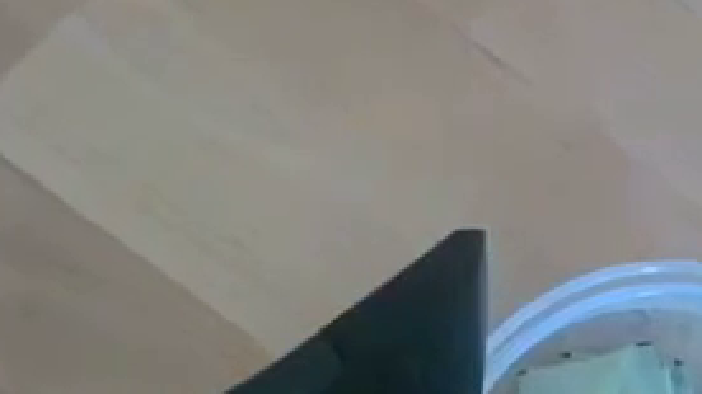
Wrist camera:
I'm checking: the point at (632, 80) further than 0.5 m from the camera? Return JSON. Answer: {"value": false}
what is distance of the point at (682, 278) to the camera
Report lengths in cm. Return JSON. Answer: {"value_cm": 15.6}
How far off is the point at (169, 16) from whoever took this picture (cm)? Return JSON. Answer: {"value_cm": 22.5}
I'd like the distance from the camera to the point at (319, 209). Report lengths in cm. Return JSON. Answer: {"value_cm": 21.4}
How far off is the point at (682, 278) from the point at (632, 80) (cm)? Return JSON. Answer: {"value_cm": 8.1}
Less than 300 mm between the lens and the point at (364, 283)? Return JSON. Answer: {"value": true}
